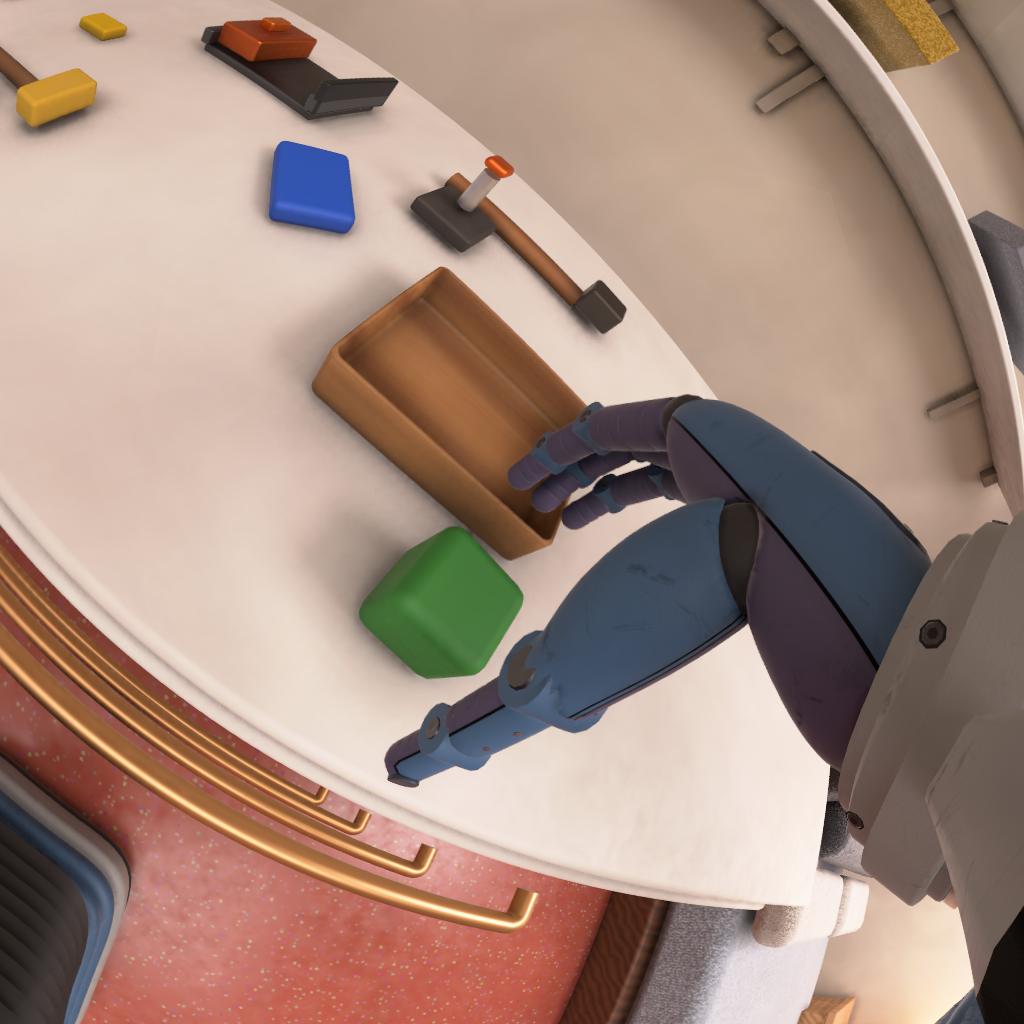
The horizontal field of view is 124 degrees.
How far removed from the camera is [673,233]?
824mm

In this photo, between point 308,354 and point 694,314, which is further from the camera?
point 694,314

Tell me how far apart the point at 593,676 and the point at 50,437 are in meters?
0.23

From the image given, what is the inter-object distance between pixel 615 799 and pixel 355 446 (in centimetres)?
26.6

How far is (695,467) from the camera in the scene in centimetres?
10.3

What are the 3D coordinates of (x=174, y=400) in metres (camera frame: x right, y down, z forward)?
(-0.156, -0.051, 0.174)

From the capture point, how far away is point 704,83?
56.5 cm

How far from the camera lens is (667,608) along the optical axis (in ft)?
0.27

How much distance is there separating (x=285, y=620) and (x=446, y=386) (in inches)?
6.65

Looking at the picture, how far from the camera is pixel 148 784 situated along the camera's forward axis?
0.18 metres

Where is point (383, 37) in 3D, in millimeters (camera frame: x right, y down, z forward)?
(-284, -1050, 635)

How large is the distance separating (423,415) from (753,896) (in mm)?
544

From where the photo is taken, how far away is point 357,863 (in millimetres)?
825

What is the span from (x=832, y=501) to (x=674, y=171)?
977 millimetres

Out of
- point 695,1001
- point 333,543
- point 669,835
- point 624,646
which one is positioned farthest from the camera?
point 695,1001

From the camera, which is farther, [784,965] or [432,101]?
[784,965]

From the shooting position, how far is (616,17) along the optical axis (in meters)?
0.51

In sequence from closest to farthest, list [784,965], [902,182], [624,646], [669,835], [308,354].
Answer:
[624,646]
[308,354]
[669,835]
[902,182]
[784,965]

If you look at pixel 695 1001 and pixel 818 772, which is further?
pixel 695 1001

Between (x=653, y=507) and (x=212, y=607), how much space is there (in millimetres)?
340

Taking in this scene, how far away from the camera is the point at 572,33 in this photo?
56.4cm

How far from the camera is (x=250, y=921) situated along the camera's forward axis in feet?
2.03

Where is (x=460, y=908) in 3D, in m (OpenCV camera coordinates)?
(-0.038, 0.295, 0.263)
